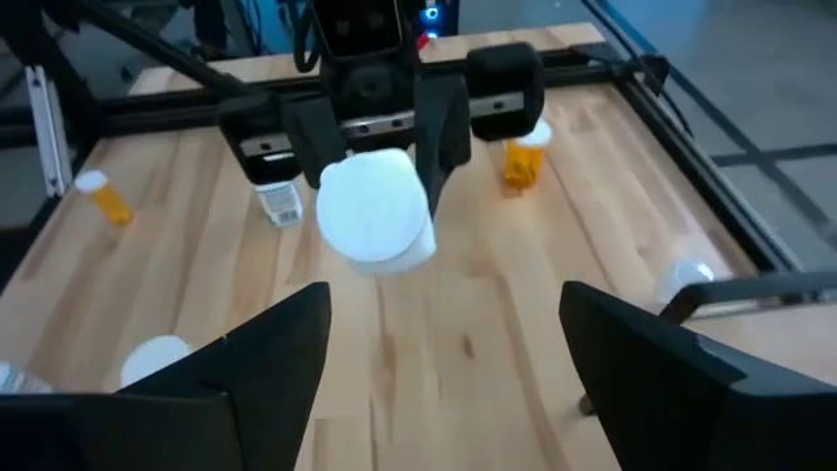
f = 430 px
(1) Towing the tiny orange medicine bottle seen at (525, 148) and the white bottle seen at (373, 209) away from the lens together, is the white bottle seen at (373, 209) the trailing one?
Solution: Yes
(2) A sideways reach starts at the tiny orange medicine bottle seen at (525, 148) and ends at the label seen at (277, 194). Which image direction is that, left or right?
Solution: Left
(3) A tight bounding box around the tiny orange medicine bottle seen at (525, 148) must grow to also include the white bottle seen at (373, 209). Which side edge has to be pushed outward, the right or left one?
Solution: Left
(4) The label seen at (277, 194) would end up on which side, right or left, if the picture were turned through 180°?
Solution: Right
